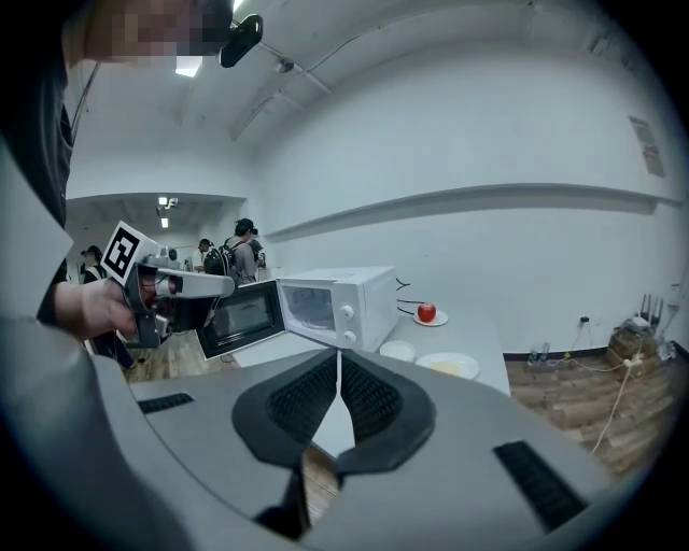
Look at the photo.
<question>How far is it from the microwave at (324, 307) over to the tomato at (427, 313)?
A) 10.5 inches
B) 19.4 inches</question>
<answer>B) 19.4 inches</answer>
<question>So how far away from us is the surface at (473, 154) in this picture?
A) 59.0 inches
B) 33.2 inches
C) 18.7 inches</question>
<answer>B) 33.2 inches</answer>
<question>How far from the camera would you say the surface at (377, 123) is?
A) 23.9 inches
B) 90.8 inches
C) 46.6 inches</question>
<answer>C) 46.6 inches</answer>
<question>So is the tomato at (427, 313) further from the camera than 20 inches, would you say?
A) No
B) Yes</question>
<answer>B) Yes</answer>
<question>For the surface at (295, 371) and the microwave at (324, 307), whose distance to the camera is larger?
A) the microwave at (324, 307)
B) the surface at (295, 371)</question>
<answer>A) the microwave at (324, 307)</answer>
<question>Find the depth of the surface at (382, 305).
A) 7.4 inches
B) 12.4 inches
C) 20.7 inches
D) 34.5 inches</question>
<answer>C) 20.7 inches</answer>
